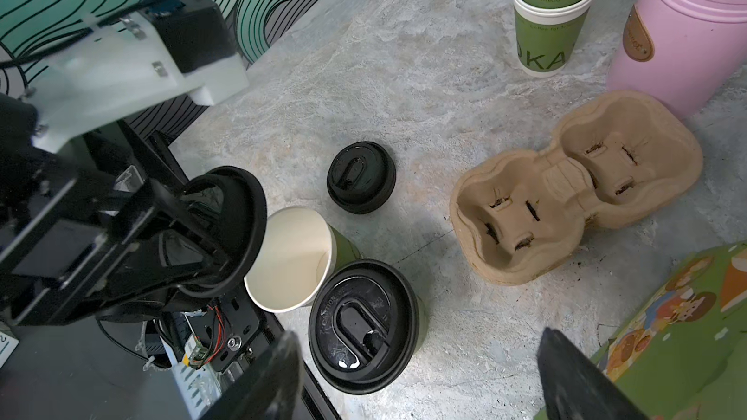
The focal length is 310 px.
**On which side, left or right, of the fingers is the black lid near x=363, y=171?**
left

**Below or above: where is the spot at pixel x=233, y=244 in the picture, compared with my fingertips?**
above

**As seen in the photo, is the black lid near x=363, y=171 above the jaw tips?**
yes

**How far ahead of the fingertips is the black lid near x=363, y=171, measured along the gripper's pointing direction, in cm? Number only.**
28.4

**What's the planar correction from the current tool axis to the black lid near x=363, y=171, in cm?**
left by 6.2 and down by 8.8

